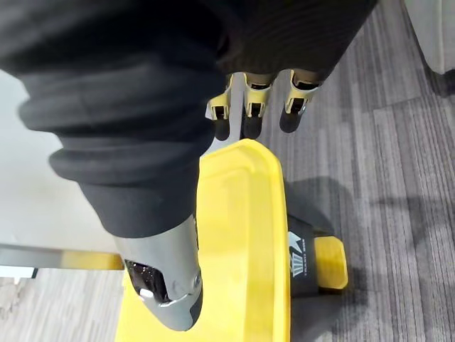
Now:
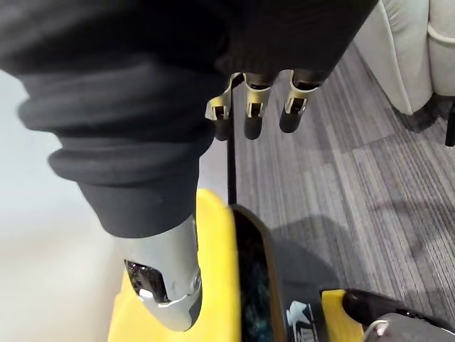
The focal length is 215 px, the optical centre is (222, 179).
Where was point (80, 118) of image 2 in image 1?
on the gripper
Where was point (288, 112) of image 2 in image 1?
on the gripper
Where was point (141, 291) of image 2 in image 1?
on the gripper
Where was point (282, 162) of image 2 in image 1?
hidden
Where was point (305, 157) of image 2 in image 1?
[323, 115]
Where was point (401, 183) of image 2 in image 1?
[415, 147]
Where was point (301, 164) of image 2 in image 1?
[317, 121]
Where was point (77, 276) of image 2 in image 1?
hidden
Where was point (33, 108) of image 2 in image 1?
on the gripper
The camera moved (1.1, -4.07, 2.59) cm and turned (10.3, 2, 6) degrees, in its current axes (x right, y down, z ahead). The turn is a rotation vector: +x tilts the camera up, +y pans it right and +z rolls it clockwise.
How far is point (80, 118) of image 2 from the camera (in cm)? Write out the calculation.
Same point in image 1: it moves with the camera, so can't triangulate
Depth: about 4.6 cm
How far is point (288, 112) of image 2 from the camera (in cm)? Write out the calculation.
Same point in image 1: it moves with the camera, so can't triangulate
Depth: about 16.6 cm
